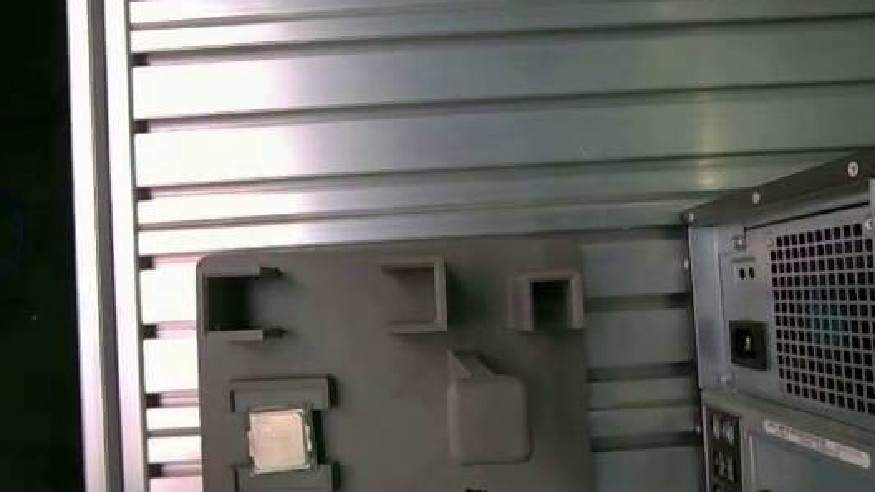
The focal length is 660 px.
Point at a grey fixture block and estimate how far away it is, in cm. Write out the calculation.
Position in the image: (484, 400)
Opposite edges: (450, 409), (526, 406)
Span in the image = sqrt((526 - 450)**2 + (409 - 406)**2) = 76 px
Physical span ~ 2.7 cm
Depth = focal length * physical span / span in the image = 660 * 2.7 / 76 = 23.4 cm
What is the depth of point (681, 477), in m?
0.374
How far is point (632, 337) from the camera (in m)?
0.377
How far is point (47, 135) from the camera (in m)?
1.245
